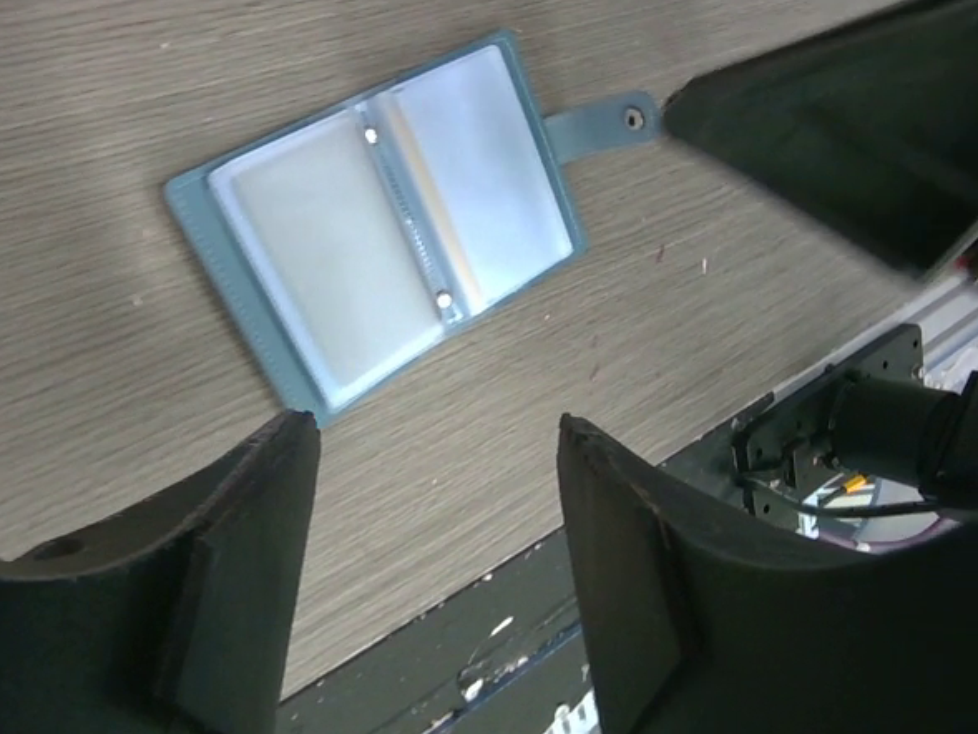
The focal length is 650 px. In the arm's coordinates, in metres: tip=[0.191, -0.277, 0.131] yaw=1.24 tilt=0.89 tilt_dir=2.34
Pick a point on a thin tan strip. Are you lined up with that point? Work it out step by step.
Thin tan strip: pixel (430, 196)
Spot straight below the gripper: (295, 373)
Gap right in the image ≈ 0.055 m
Gap up in the image ≈ 0.068 m
Image right, in the arm's axes = (cos(yaw), sin(yaw)) = (cos(1.24), sin(1.24)) = (0.325, 0.946)
Image up, in the arm's axes = (-sin(yaw), cos(yaw)) = (-0.946, 0.325)
Move = gap right × image right + gap up × image up = 0.055 × (0.325, 0.946) + 0.068 × (-0.946, 0.325) = (-0.046, 0.074) m
New position = tip + move = (0.191, -0.277) + (-0.046, 0.074) = (0.145, -0.203) m
Length of the move = √((-0.046)² + 0.074²) = 0.087 m
Lined up (within 0.02 m)? 0.087 ≥ 0.02, so no
